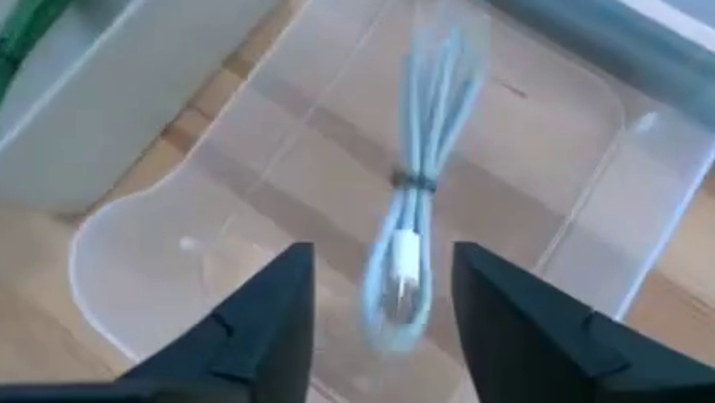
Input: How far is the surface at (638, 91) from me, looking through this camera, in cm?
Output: 22.7 cm
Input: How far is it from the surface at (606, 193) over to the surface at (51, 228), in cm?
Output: 24.4 cm
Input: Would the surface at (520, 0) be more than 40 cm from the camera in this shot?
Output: No
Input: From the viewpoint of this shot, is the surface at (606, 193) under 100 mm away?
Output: No
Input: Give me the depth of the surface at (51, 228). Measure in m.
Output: 0.245 m
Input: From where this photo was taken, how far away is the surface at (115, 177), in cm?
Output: 24.1 cm
